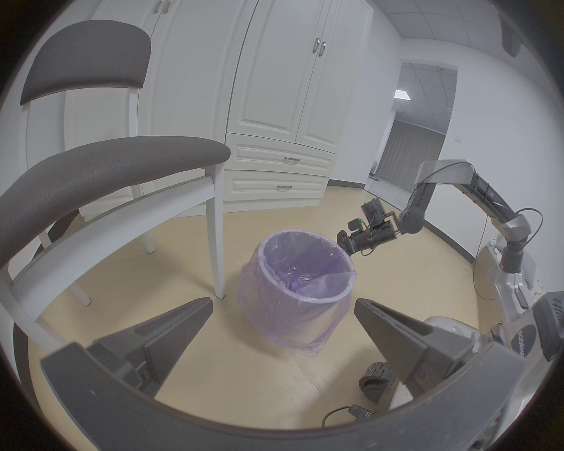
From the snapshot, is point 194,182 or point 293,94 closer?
point 194,182

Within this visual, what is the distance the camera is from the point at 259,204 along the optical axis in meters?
0.970

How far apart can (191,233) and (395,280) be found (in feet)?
3.496

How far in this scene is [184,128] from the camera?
51.6 cm

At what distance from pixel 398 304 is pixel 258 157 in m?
1.002

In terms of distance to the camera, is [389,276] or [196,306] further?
[389,276]

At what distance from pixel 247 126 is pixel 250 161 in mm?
177

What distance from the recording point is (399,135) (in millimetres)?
4527

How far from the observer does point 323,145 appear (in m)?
0.928

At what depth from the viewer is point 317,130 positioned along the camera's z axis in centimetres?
84.3

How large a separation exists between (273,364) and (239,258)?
405mm

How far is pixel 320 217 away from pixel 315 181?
266 mm

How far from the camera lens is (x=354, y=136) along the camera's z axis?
1730 mm

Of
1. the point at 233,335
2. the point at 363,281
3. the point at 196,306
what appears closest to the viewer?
the point at 196,306

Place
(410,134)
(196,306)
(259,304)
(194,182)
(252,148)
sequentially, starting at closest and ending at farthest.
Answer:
(196,306)
(194,182)
(259,304)
(252,148)
(410,134)

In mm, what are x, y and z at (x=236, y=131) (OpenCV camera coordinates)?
(-216, -450, 638)

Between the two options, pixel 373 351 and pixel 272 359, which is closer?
pixel 272 359

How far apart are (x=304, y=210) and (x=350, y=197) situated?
93.5cm

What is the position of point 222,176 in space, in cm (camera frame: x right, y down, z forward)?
(-10.8, -8.9, 25.8)

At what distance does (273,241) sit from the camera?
379mm

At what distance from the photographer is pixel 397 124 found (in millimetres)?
4472

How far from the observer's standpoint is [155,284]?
0.404m

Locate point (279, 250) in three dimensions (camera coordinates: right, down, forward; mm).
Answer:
(-7, 61, 385)
